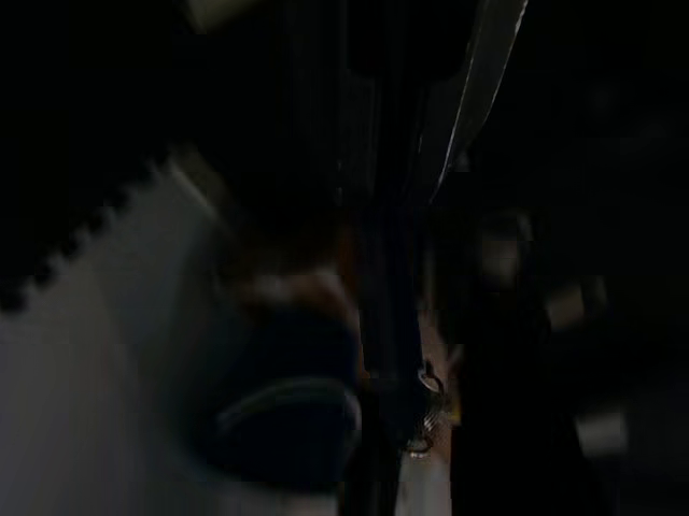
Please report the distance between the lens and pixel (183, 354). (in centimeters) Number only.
85.6
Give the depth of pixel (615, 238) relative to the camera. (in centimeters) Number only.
101.2
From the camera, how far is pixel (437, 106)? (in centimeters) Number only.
6.7
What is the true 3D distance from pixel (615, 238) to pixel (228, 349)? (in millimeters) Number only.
936
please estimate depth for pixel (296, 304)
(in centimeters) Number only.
90.8
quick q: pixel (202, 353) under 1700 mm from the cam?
Yes.
